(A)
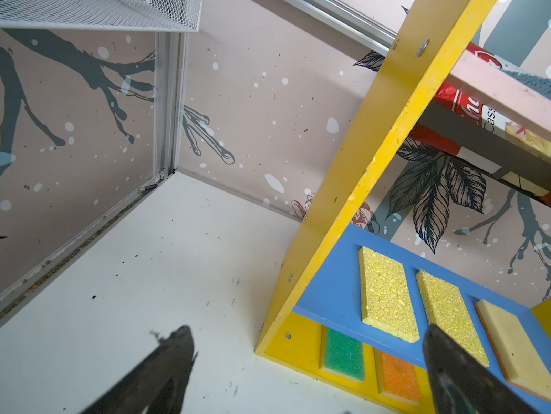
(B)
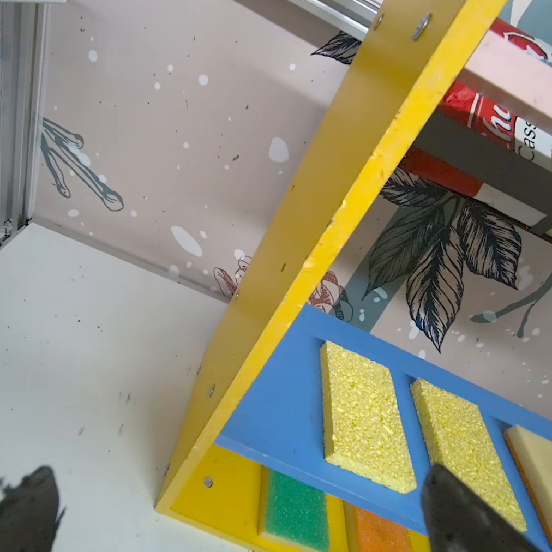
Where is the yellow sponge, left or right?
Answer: right
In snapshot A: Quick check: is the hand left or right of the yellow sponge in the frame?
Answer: left
